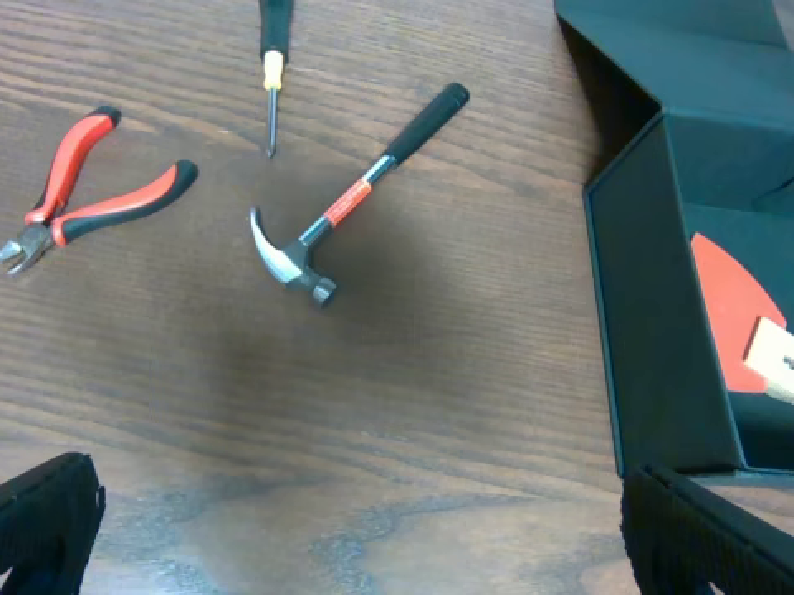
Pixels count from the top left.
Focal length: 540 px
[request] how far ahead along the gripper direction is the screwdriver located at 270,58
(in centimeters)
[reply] Around 30 centimeters
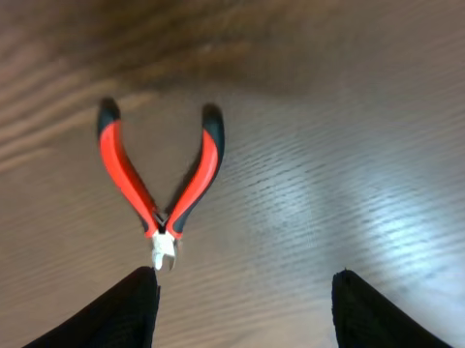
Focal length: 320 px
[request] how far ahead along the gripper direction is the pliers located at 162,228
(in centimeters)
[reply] Around 9 centimeters
